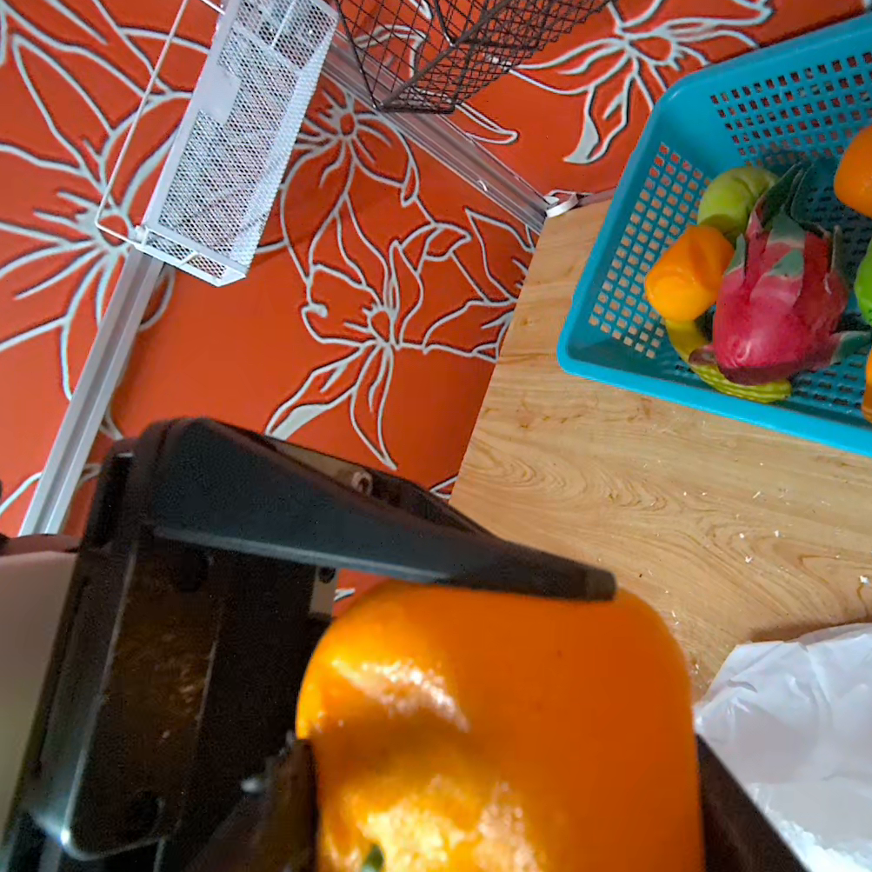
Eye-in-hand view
If someone named the wrong side of the orange located at (494, 724) for the dragon fruit located at (784, 293) from the camera's view, which side would a correction say: left or right? Answer: Right
With +z pointing forward from the camera, does the orange located at (494, 724) have the greater z coordinate compared with the dragon fruit located at (784, 293)? Answer: No
If pixels are streamed from the bottom row upward, does the dragon fruit located at (784, 293) arrive before the orange located at (494, 724)? Answer: No
If I'm facing the camera, should I look to my right or left of the orange located at (494, 724) to find the dragon fruit located at (784, 293)? Answer: Left
Moving straight at a fixed speed, which of the orange located at (494, 724) or the dragon fruit located at (784, 293) would take the camera fewer seconds to touch? Answer: The orange
